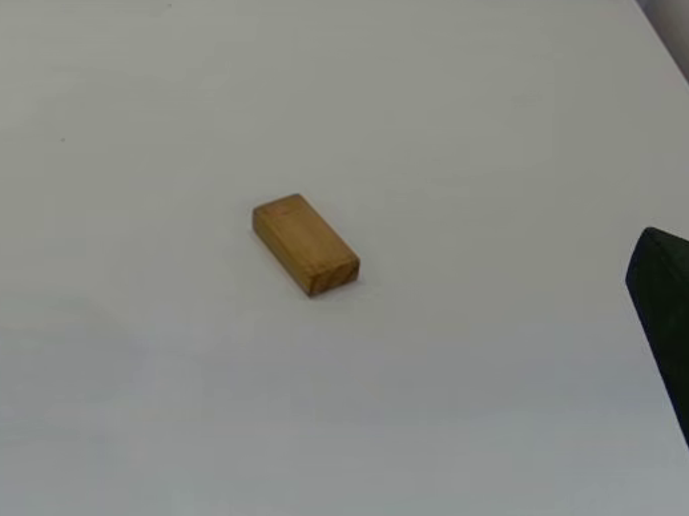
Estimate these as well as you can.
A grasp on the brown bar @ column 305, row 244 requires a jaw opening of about 3.3 centimetres.
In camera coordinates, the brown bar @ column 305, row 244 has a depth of 42.9 centimetres.
